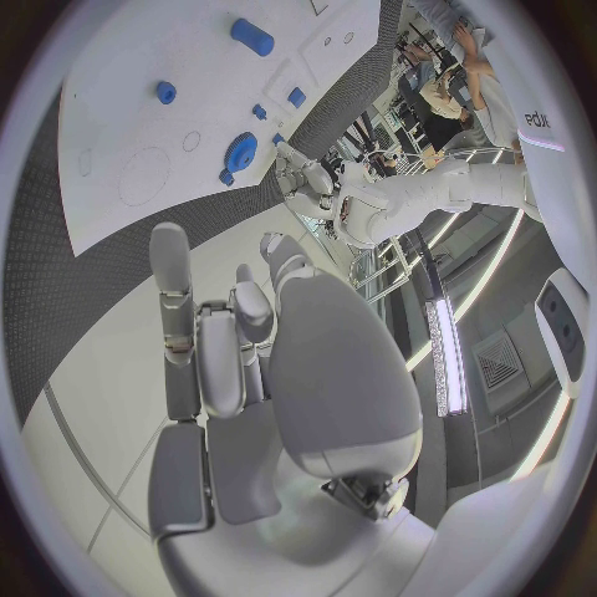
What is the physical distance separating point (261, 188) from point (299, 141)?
154 millimetres

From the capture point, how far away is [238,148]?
0.212m

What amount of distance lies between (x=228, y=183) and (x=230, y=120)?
0.319 ft

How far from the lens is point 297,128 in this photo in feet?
1.029

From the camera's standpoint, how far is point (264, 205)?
606 mm

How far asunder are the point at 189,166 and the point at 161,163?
4.9 centimetres

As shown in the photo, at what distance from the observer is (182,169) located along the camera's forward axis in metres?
0.171

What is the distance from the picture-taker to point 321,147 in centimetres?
52.0

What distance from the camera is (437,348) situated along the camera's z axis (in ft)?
1.612

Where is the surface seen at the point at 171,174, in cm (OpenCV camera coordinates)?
(-15.5, -12.8, 16.0)

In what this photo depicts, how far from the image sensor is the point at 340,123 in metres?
0.435

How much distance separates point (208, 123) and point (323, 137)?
0.460 metres

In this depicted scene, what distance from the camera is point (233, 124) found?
179 mm

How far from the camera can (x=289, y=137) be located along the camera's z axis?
31.9 cm

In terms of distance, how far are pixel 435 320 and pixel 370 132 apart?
717mm

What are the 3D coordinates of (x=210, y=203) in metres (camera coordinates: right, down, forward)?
(-0.168, -0.159, 0.303)

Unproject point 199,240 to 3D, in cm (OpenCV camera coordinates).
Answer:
(-23.8, -12.1, 38.6)
